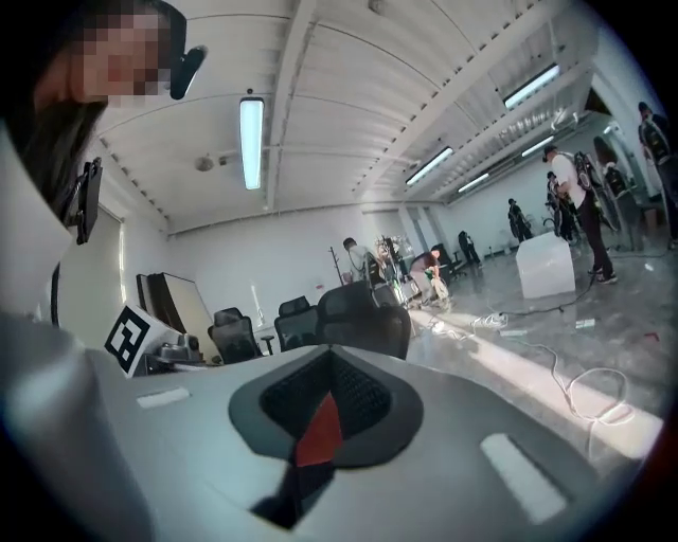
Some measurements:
nearer the camera? pixel [202, 209] or pixel [255, 173] Looks like pixel [255, 173].
For this image, determine the depth of pixel [246, 214]. A rough figure will do. I'd estimate 9 feet.
How far from the camera would you say pixel [213, 142] is? A rough figure will do. Its depth is about 4 feet.
Where along the depth axis is pixel [373, 160], counting from the camera? A rough figure will do. Looks like 9 feet.
Estimate the true distance between pixel [213, 142] and pixel [310, 215]. A rough figure will do. The distance is about 7 feet.
What is the depth value of pixel [310, 215]? A rough figure will do. 11 feet, roughly.
